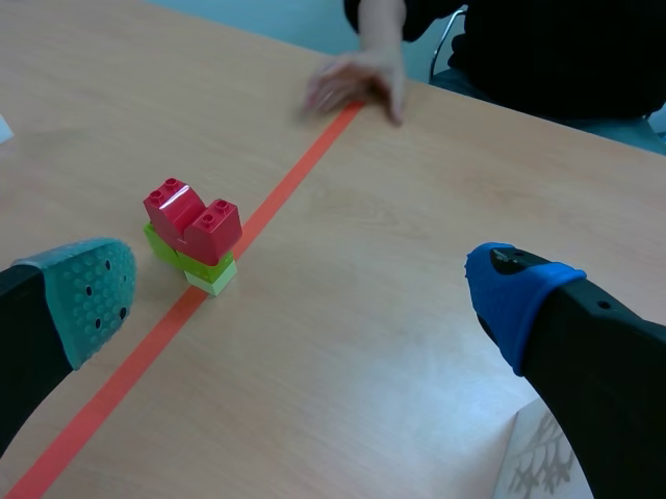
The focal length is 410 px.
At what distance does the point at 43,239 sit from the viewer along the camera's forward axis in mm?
390

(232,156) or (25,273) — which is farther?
(232,156)

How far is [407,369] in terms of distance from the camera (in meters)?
0.34

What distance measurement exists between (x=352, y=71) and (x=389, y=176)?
156 millimetres

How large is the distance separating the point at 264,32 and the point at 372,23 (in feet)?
2.01

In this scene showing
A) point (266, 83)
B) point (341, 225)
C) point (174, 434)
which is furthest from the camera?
point (266, 83)

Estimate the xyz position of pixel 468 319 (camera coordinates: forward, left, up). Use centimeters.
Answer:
(36.7, -11.7, -6.5)

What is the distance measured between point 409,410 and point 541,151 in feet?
1.28

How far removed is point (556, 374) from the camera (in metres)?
0.09

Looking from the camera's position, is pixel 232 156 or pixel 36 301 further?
pixel 232 156

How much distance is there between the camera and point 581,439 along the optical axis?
7.9cm

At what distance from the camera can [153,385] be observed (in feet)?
1.02

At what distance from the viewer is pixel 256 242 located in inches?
15.94

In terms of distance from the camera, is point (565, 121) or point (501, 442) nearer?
point (501, 442)

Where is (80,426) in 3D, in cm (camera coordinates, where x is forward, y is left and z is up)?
(29.1, 18.7, -13.0)

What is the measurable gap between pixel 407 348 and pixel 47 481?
0.27m

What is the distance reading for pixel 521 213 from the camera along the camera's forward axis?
0.45 metres

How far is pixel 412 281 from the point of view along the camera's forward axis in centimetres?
38.9

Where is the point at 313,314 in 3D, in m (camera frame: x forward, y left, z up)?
(0.360, 0.023, -0.059)

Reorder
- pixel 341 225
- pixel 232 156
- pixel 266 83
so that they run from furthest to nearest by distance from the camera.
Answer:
pixel 266 83
pixel 232 156
pixel 341 225

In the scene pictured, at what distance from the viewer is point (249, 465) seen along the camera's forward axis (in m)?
0.28

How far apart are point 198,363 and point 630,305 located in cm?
40.1

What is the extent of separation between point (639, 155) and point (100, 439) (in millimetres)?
676
